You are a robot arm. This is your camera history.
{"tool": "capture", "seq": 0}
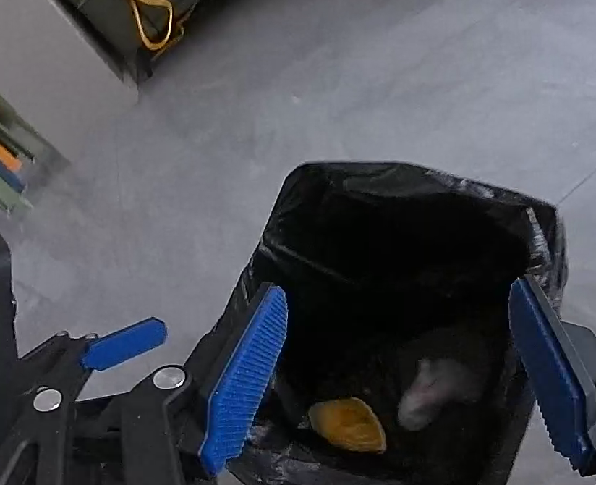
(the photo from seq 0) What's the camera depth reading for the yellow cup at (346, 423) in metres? 0.508 meters
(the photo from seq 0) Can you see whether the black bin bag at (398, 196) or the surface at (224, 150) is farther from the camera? the surface at (224, 150)
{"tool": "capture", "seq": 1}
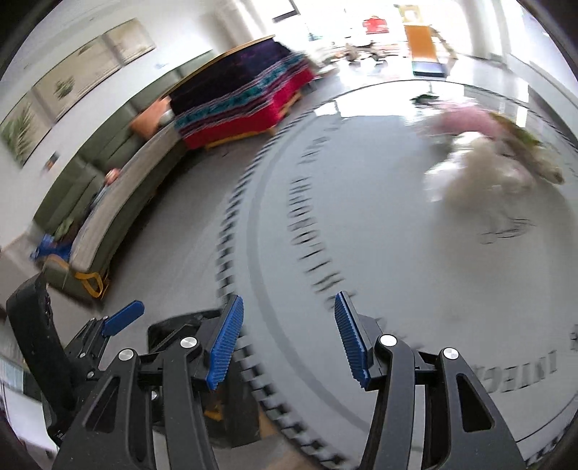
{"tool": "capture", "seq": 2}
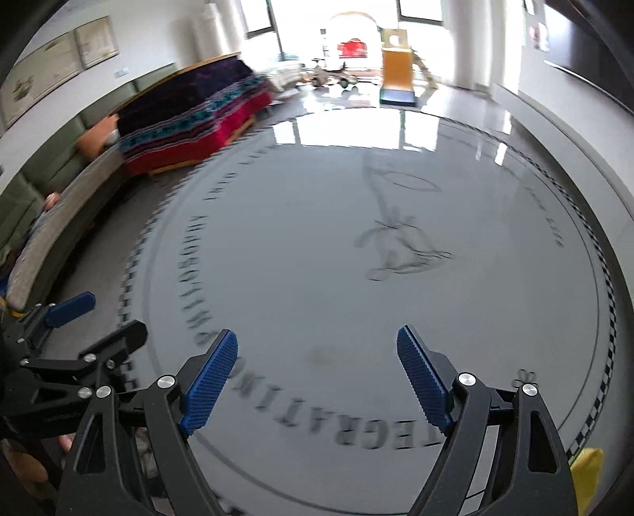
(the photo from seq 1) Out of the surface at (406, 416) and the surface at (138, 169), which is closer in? the surface at (406, 416)
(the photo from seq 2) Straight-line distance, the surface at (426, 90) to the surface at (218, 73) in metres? 2.340 meters
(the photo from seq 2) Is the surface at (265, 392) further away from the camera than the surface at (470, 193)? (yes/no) no
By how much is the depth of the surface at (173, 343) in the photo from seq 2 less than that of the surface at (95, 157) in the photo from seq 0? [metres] 1.162 meters
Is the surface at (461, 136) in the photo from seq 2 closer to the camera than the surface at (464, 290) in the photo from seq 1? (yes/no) no
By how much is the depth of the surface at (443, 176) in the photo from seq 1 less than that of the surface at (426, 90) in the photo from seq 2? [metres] 1.889 meters
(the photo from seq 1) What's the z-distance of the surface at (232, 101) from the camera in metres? 1.163 meters
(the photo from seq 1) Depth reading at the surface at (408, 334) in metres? 0.158 meters
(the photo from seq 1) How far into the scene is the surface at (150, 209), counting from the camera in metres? 1.597 meters
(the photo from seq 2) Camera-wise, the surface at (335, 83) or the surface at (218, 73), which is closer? the surface at (218, 73)
